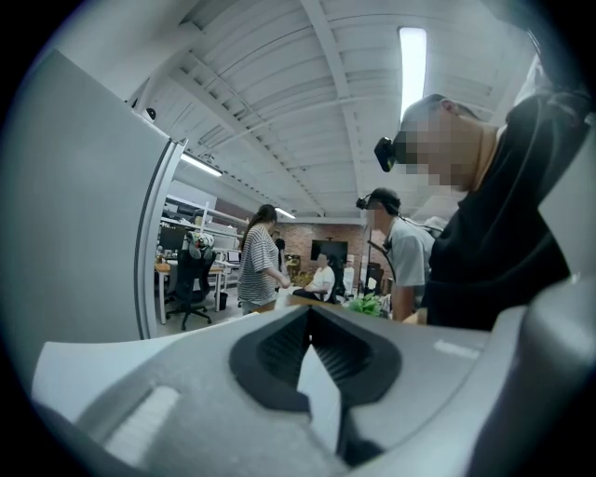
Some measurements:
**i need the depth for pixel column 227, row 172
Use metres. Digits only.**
2.86

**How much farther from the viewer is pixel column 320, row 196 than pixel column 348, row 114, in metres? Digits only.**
2.40

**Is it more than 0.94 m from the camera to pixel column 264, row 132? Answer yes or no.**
Yes

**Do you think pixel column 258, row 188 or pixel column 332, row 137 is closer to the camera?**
pixel column 332, row 137

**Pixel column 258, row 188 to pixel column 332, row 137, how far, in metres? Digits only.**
2.44

